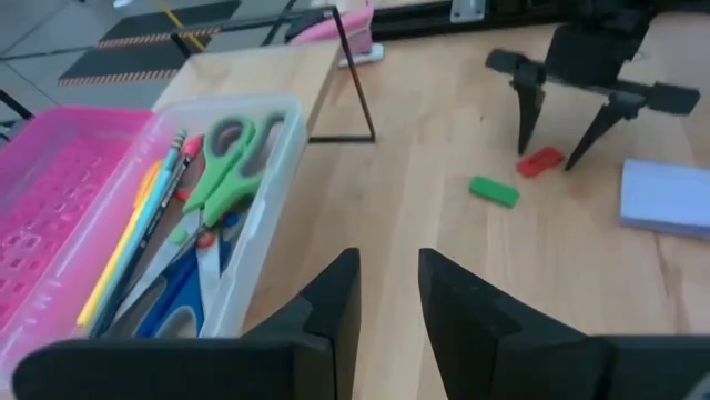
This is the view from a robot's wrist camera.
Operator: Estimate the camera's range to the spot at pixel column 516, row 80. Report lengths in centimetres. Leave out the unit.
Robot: 36.0
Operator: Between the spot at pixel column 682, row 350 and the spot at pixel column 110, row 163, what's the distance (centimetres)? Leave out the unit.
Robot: 38.7
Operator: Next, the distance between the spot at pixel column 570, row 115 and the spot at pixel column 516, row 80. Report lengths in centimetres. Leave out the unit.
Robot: 10.3
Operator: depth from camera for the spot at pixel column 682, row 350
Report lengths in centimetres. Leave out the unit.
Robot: 3.5
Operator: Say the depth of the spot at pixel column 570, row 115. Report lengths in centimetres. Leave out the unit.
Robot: 41.1
